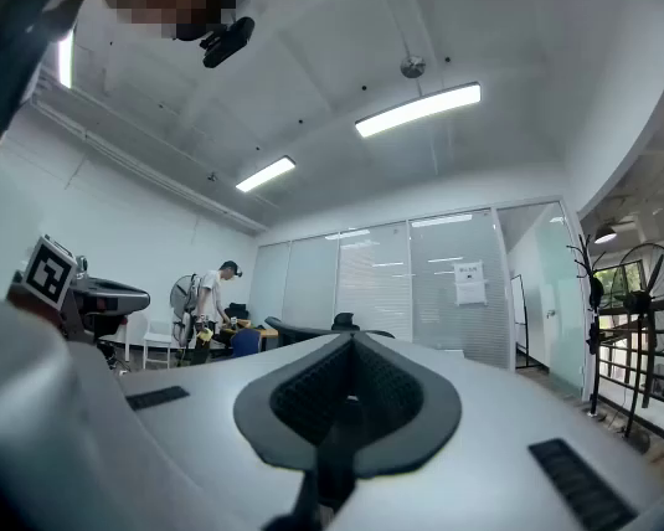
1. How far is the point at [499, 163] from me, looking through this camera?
1569 mm
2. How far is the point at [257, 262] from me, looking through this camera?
3677 mm
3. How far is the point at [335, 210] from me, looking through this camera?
2870 mm
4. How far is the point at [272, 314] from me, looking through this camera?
3127 mm
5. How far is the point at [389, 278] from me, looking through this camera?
2201 mm
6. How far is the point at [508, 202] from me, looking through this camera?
1498 mm
